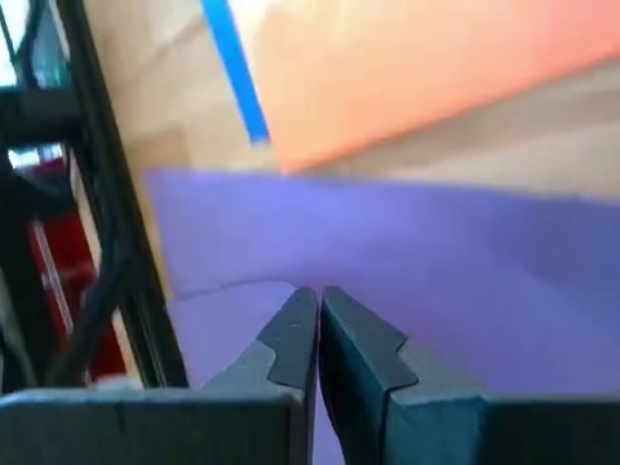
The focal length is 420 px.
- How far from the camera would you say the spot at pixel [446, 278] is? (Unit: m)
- 0.163 m
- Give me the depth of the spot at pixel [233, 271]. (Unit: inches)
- 10.8 in
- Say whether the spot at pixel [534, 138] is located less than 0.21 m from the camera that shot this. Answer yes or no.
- yes
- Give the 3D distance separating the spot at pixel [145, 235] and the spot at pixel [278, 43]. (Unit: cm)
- 23.8 cm
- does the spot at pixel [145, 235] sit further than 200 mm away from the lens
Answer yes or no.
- yes
